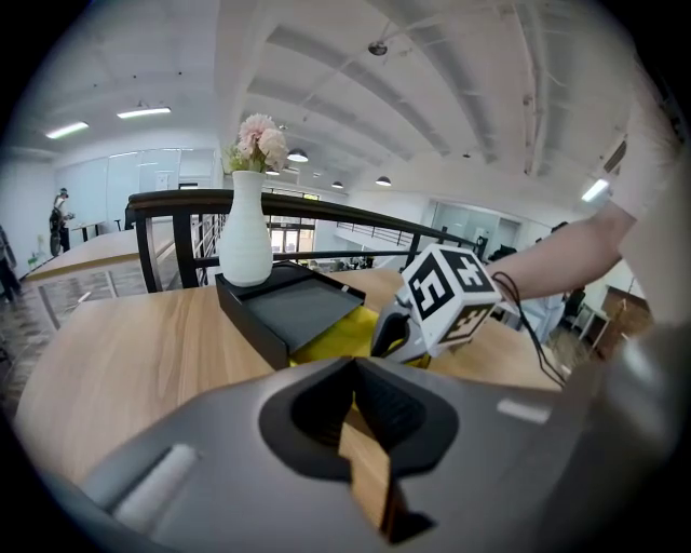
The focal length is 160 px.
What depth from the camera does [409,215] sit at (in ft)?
19.151

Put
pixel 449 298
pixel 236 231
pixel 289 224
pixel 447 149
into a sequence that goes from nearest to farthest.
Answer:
pixel 449 298
pixel 236 231
pixel 447 149
pixel 289 224

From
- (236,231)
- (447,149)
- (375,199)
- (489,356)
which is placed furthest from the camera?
(375,199)

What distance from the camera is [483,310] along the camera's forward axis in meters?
0.126

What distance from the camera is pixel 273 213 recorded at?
21.91 inches

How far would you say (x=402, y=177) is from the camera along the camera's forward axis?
5.530m

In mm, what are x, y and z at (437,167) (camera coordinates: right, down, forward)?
(3071, -3751, 4587)

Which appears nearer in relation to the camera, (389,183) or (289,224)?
(389,183)

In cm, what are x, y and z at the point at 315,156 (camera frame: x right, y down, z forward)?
(-134.9, -496.8, 573.8)

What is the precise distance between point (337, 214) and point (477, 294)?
0.692m

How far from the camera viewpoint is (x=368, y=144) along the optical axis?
15.366 feet

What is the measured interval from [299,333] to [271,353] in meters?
0.051

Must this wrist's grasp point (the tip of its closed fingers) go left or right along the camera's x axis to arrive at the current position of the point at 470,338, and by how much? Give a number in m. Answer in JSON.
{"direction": "right", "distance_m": 0.131}

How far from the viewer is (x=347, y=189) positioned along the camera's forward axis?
731.9cm

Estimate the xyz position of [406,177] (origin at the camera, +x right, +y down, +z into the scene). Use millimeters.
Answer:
(2190, -3754, 5426)

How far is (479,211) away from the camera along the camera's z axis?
490.7 centimetres

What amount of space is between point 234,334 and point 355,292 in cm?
25.8

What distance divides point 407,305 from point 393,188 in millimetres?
6875

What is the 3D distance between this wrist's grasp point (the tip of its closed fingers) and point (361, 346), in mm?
201

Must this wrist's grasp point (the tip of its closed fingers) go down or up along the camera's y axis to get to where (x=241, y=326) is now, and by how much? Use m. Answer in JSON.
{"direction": "down", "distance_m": 0.036}

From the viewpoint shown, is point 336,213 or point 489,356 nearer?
point 489,356

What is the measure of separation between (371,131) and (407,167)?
81.76 inches

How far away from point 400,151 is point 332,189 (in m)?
3.357

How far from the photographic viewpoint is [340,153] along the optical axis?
553.3cm

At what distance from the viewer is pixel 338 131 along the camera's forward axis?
13.377 ft

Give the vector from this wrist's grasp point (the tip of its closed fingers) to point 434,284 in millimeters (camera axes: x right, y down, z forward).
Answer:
(73, -46, 32)

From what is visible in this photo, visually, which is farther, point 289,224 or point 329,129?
point 289,224
